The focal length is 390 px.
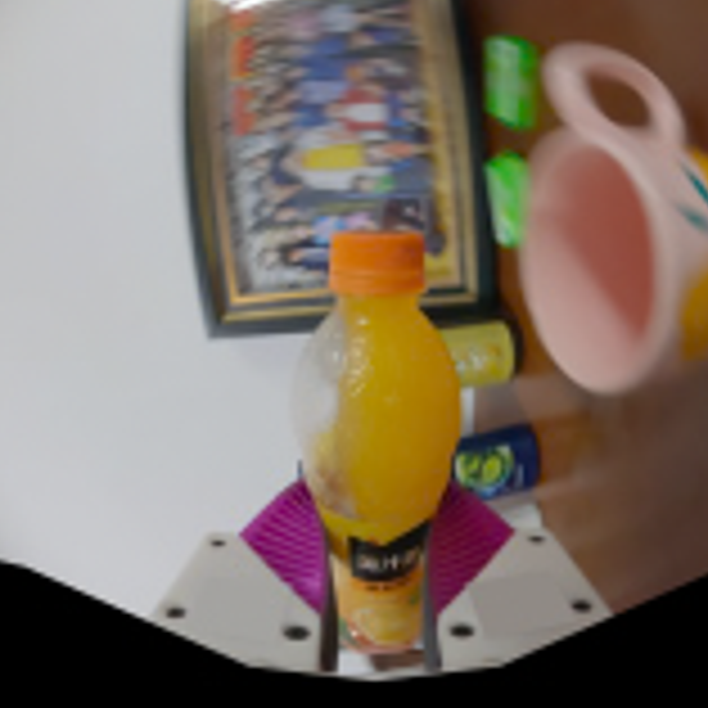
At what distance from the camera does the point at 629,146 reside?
3.68 inches

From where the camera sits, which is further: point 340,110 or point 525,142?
point 340,110

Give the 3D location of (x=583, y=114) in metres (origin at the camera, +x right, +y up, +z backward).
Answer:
(0.103, 0.106, -0.130)

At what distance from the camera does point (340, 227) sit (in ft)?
1.399

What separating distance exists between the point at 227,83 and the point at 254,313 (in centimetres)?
28.8

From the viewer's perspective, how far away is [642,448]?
0.206 meters

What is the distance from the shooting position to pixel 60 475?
62.6 cm

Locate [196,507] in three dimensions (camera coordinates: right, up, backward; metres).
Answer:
(-0.286, -0.280, -0.634)

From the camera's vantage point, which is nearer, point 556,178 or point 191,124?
point 556,178

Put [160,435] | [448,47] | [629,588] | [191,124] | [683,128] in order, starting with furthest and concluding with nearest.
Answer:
[160,435] > [191,124] > [448,47] > [629,588] > [683,128]

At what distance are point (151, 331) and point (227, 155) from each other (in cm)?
27.3

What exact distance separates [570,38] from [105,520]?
1031mm

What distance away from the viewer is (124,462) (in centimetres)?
60.3

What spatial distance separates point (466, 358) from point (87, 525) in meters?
0.879

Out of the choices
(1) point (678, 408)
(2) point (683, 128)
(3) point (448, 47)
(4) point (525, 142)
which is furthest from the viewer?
(3) point (448, 47)

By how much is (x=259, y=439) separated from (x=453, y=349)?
13.70 inches

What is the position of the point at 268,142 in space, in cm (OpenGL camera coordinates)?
(-10.2, 24.0, -39.8)

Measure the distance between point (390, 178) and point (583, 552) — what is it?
1.420 ft

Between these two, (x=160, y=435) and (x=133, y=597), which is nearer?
(x=160, y=435)

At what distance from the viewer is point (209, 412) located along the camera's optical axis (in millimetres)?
567

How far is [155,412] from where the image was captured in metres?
0.566

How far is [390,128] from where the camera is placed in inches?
14.87

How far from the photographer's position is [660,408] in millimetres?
187
